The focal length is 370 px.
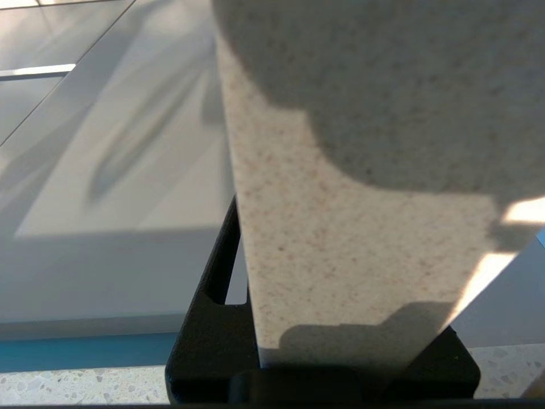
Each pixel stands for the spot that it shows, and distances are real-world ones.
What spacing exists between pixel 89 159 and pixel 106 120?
0.205 feet

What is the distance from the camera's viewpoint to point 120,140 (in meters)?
0.301

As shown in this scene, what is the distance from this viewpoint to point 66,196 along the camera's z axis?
251 mm

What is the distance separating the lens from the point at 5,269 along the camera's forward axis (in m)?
0.204

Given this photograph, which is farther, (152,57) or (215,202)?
(152,57)

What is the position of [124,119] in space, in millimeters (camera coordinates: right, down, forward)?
(-134, -77, 327)

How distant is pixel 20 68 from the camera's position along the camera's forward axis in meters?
0.437

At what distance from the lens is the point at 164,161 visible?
0.277m

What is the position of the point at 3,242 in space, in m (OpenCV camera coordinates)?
(-0.167, 0.023, 0.220)

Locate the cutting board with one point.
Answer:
[350, 238]

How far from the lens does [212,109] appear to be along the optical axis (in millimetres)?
331

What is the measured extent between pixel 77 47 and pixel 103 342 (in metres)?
0.454

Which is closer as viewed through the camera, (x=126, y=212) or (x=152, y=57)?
(x=126, y=212)

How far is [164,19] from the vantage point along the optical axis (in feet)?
1.802

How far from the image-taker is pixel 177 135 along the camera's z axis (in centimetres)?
30.2

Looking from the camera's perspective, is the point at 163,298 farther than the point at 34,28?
No

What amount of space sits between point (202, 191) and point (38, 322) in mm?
119
